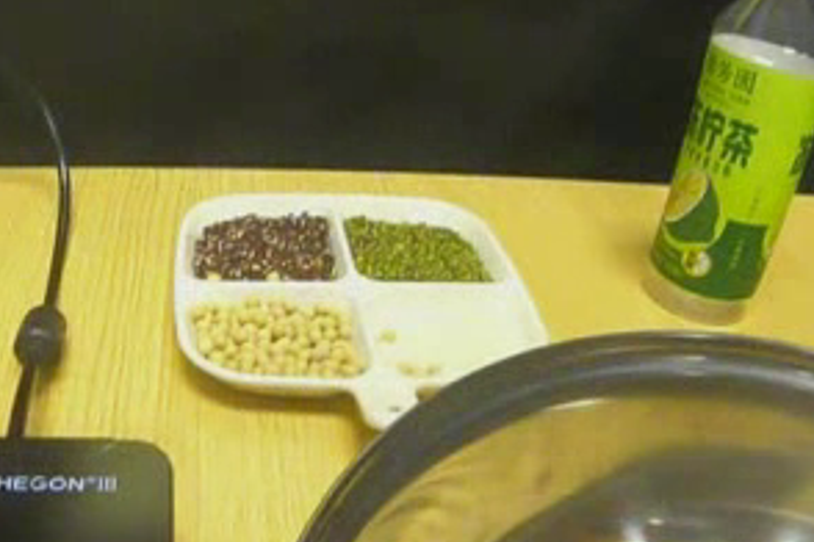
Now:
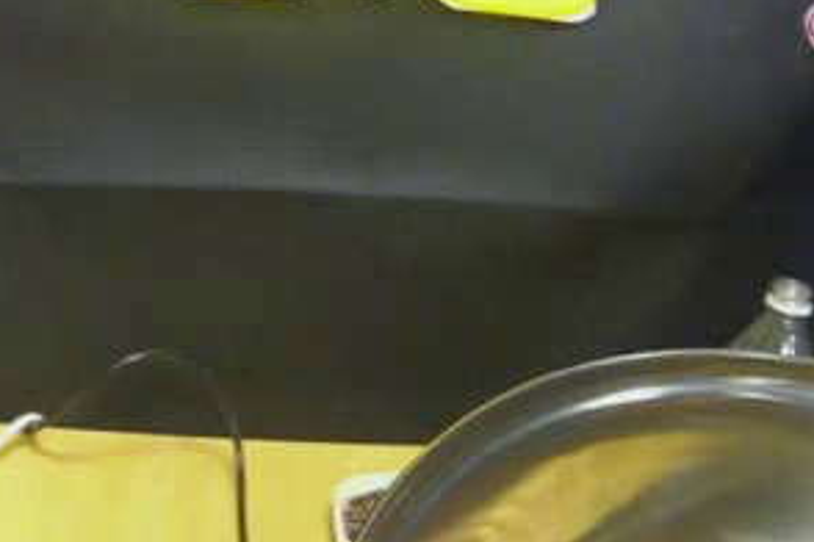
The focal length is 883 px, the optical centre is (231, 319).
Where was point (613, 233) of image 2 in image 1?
out of view
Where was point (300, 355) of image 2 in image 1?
[162, 87]
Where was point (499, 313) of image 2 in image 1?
[413, 32]
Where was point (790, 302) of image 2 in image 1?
out of view
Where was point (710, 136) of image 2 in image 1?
out of view
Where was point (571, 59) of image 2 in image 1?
out of view
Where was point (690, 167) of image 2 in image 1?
out of view
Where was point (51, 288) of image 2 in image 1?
out of view
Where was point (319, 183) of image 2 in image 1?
out of view
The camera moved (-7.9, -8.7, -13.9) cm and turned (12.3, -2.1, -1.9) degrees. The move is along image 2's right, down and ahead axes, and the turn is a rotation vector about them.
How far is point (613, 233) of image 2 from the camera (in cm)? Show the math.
In image 1: out of view, so can't triangulate
Depth by eye ≈ 70.1 cm
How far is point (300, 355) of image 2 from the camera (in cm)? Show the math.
In image 1: (162, 87)
Lens distortion: too large to triangulate
Depth by eye ≈ 74.4 cm
